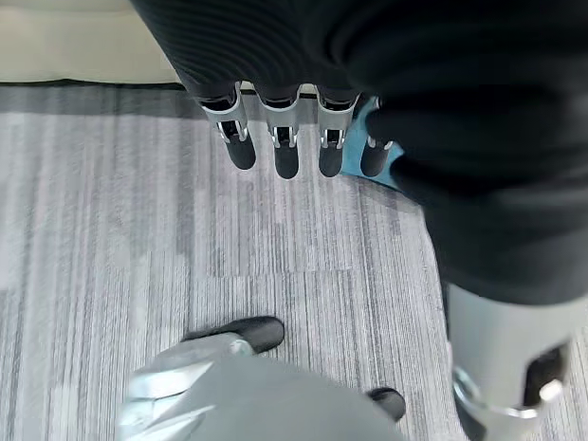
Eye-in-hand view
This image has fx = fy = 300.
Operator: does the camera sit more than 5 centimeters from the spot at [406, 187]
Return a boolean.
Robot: True
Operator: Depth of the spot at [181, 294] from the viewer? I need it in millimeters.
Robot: 553 millimeters
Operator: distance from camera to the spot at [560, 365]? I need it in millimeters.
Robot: 69 millimeters
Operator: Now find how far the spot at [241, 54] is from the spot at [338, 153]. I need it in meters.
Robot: 0.110 meters
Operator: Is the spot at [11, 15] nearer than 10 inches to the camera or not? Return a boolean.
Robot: False
